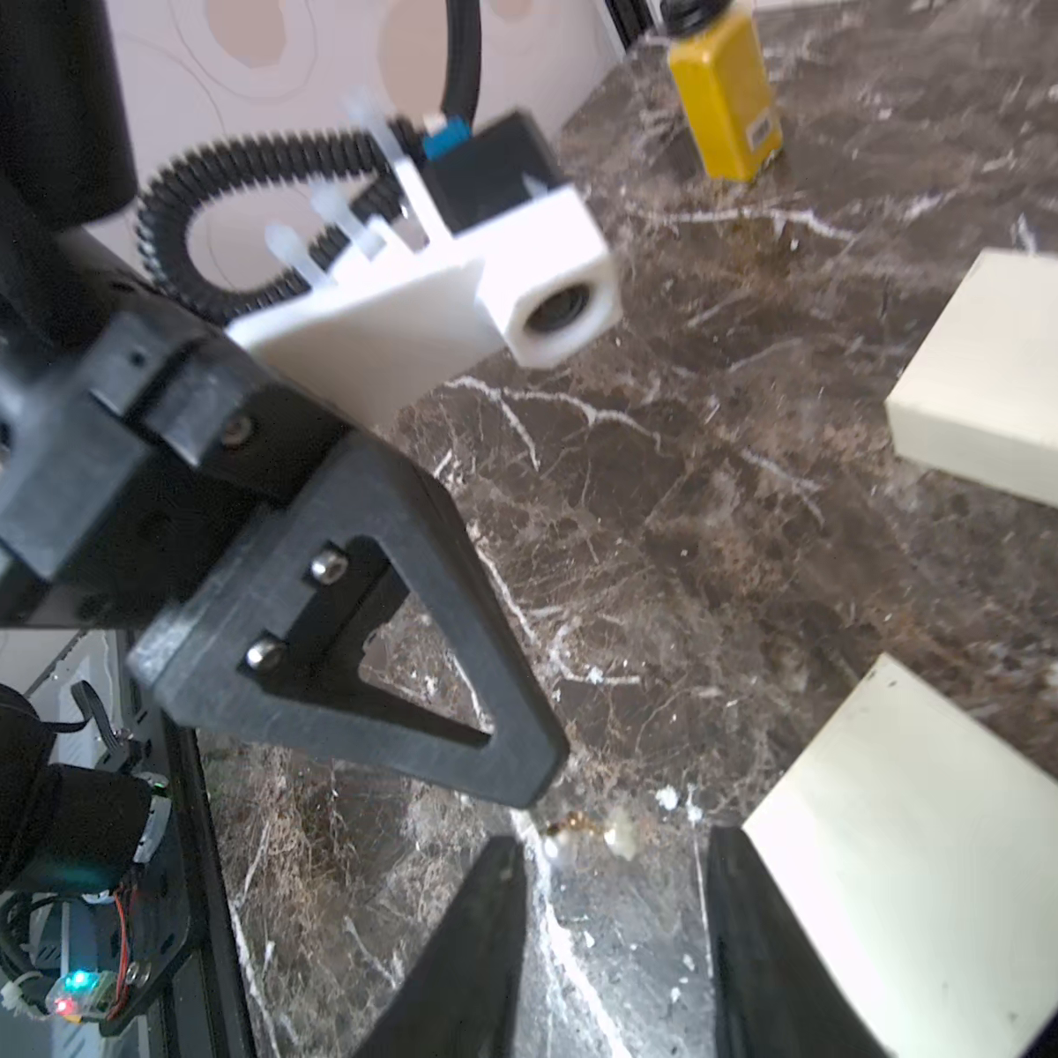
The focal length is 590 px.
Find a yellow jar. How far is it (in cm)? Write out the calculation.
Location: (719, 78)
Edges: (681, 97), (766, 75)
Apparent size = sqrt((766 - 681)**2 + (97 - 75)**2) = 88 px
True size ~ 5.3 cm
Distance = focal length * true size / apparent size = 590 * 5.3 / 88 = 35.5 cm
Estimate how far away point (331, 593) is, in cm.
12.9
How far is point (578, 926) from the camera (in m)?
0.24
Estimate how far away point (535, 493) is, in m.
0.37
